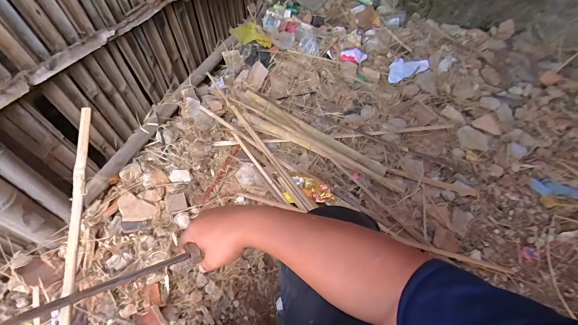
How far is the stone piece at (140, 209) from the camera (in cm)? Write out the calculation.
Opposite edges: (118, 209), (158, 209)
Actual span ≈ 10.9 cm
Span in pixels = 158 − 118 = 40 px
Focal length ≈ 310 px
Distance = focal length × actual span ÷ span in pixels = 310 × 10.9 ÷ 40 = 84.5 cm
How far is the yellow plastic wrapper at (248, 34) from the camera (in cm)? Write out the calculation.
Opposite edges: (229, 29), (273, 45)
Actual span ≈ 19.7 cm
Span in pixels = √((273 − 229)² + (45 − 29)²) = 47 px
Distance = focal length × actual span ÷ span in pixels = 310 × 19.7 ÷ 47 = 129.9 cm
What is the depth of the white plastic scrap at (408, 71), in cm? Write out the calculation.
Opposite edges: (388, 78), (428, 60)
Actual span ≈ 17.7 cm
Span in pixels = √((428 − 388)² + (78 − 60)²) = 44 px
Distance = focal length × actual span ÷ span in pixels = 310 × 17.7 ÷ 44 = 124.7 cm
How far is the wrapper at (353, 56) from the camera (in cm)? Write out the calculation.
Opposite edges: (340, 52), (367, 58)
Actual span ≈ 11.1 cm
Span in pixels = √((367 − 340)² + (58 − 52)²) = 28 px
Distance = focal length × actual span ÷ span in pixels = 310 × 11.1 ÷ 28 = 122.9 cm
